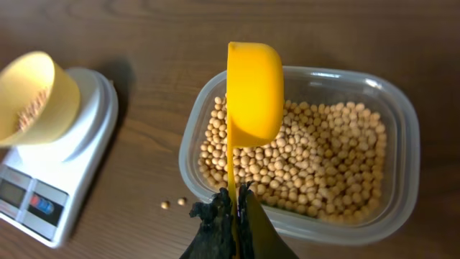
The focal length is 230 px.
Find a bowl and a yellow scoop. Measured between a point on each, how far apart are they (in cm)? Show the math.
Bowl: pixel (32, 75), depth ≈ 30.4 cm
Yellow scoop: pixel (254, 67), depth ≈ 11.2 cm
Offset across the image ≈ 27.3 cm
Depth offset = 30.4 − 11.2 = 19.2 cm
Straight-line distance = √(offset across the image² + depth offset²) = √(27.3² + 19.2²) = 33.4 cm
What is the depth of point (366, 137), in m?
0.172
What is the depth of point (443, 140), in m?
0.198
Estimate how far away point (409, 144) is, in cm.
13.9
